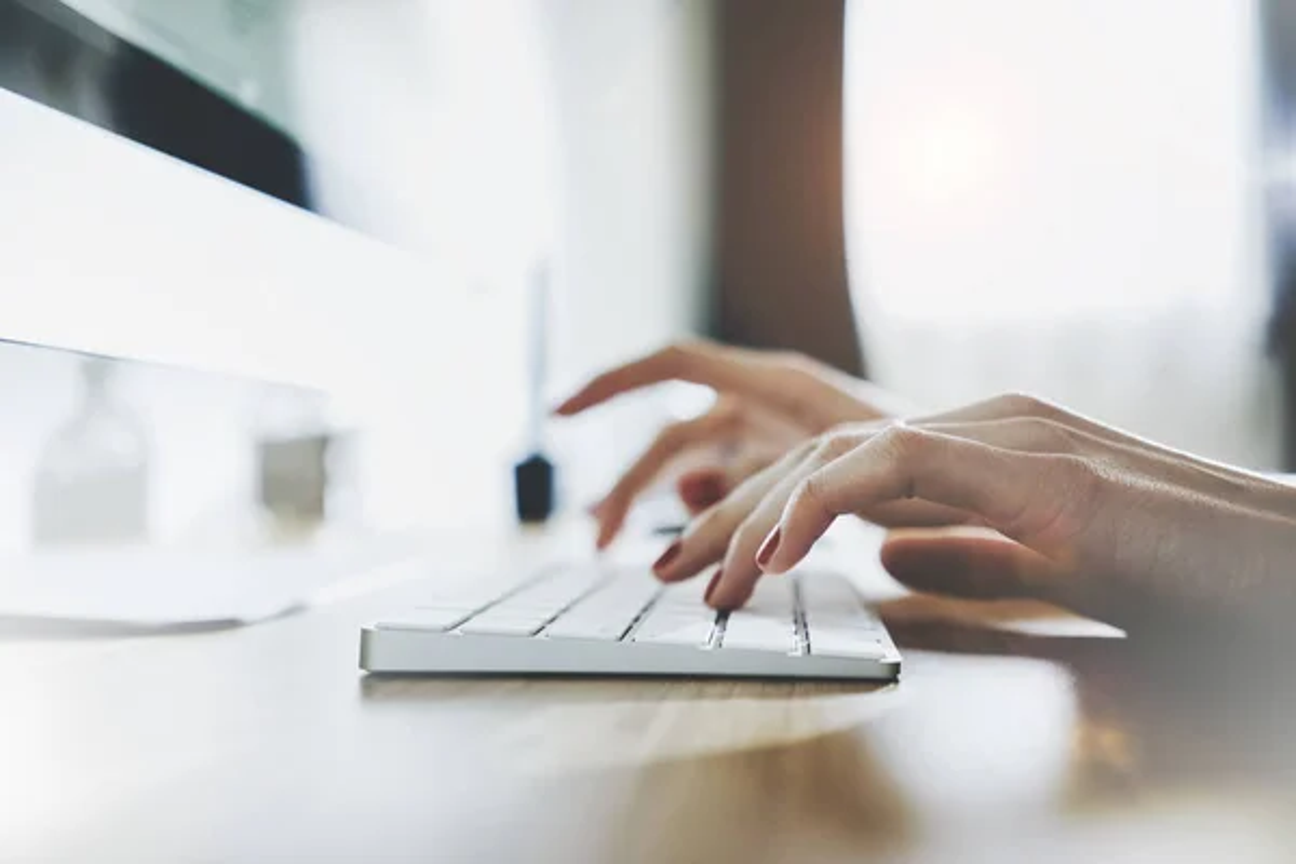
Okay, and how long is the keyboard key located at x=426, y=621? Answer in a sentence.
It's about 2.0 centimetres long.
Roughly how far is the white keyboard located at x=638, y=631 from the keyboard key located at x=426, y=621 in the actual scene? Answer in a sentence.
It's about 4.5 centimetres.
